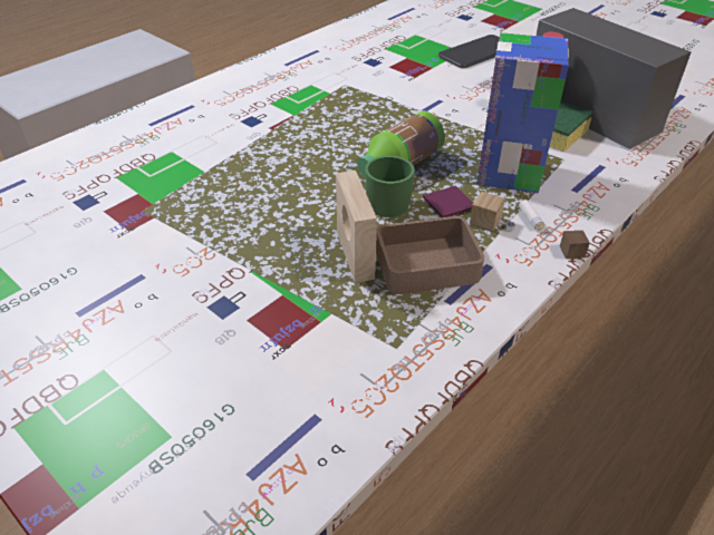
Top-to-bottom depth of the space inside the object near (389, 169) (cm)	5.6 cm
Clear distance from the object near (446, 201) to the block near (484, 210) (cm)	0.5 cm
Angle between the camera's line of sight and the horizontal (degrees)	42°
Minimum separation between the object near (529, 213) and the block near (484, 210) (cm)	3.0 cm
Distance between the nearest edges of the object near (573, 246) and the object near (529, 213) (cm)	3.5 cm
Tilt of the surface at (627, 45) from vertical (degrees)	90°
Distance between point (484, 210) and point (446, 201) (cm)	7.1 cm
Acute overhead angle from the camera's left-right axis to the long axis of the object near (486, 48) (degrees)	37°
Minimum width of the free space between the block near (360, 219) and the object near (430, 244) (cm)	1.1 cm
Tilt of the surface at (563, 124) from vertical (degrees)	89°
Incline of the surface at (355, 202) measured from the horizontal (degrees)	1°
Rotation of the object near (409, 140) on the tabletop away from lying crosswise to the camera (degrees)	45°
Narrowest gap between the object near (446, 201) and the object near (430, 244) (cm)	3.8 cm
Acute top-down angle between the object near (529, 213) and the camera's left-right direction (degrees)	76°
